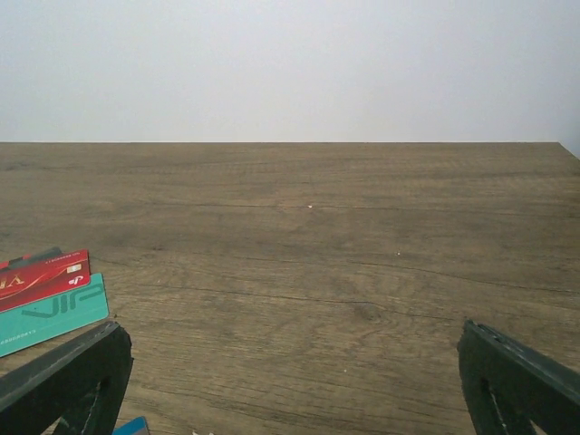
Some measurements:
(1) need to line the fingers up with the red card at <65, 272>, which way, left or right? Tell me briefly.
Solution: From what I can see, left.
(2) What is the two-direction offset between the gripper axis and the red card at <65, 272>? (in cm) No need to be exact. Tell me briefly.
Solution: The gripper should go 19 cm left and 10 cm down.
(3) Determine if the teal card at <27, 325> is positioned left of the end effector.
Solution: Yep.
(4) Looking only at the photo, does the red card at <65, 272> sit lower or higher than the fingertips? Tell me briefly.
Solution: In the photo, the red card at <65, 272> appears higher than the fingertips.
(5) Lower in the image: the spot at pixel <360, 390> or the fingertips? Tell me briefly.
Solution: In the image, the spot at pixel <360, 390> appears lower than the fingertips.
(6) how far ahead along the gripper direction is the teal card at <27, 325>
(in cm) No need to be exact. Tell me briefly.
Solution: Close to 12 cm.
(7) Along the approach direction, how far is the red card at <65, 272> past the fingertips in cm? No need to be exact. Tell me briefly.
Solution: About 18 cm along the axis.
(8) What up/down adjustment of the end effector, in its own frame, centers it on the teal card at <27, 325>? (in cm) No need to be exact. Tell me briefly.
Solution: The gripper should go 10 cm down.
